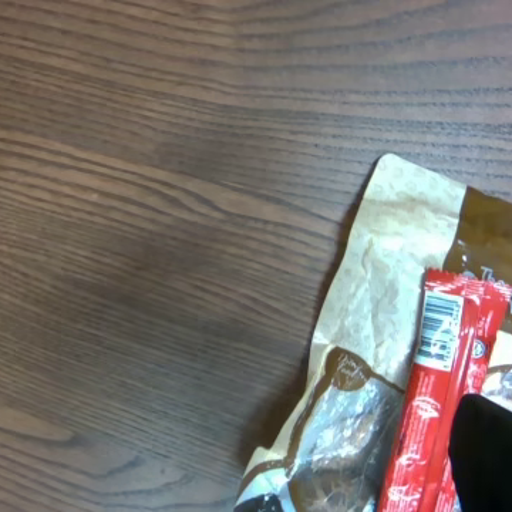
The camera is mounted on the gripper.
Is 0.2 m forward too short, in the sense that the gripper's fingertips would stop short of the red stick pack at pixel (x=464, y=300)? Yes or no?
no
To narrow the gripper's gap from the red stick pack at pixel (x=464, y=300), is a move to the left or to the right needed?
right
